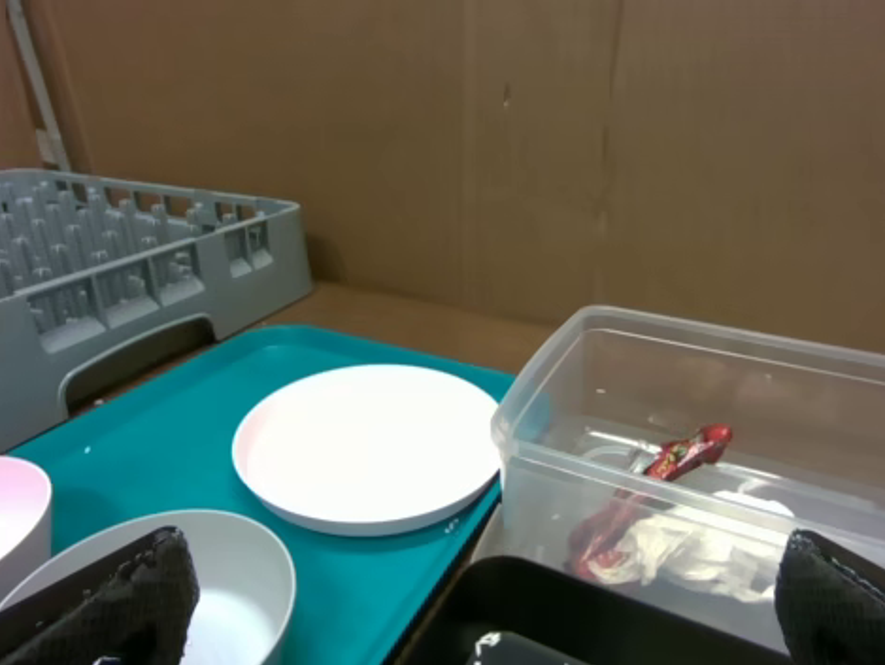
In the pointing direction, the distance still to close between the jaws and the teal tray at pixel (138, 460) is 268 millimetres.
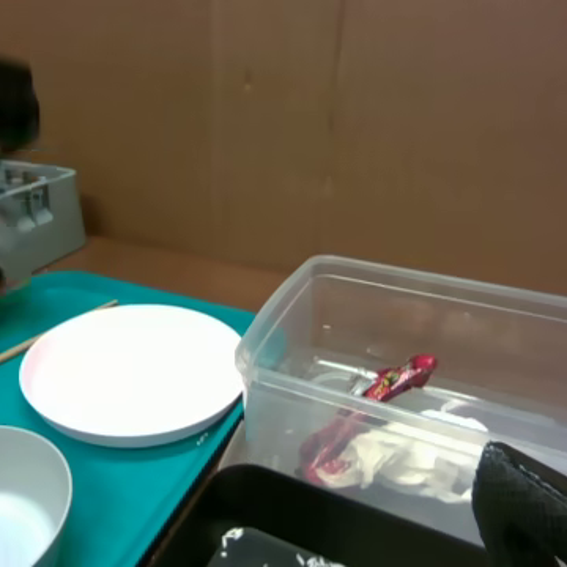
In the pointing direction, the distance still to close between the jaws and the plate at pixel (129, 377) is 278 millimetres.
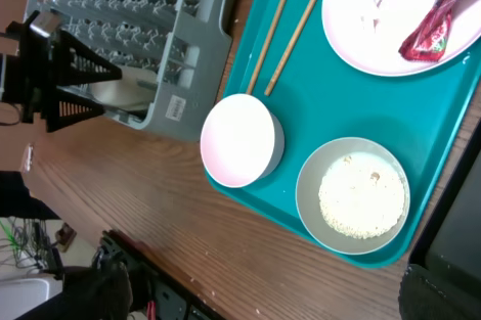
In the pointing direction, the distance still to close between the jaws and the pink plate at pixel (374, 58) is 320 millimetres.
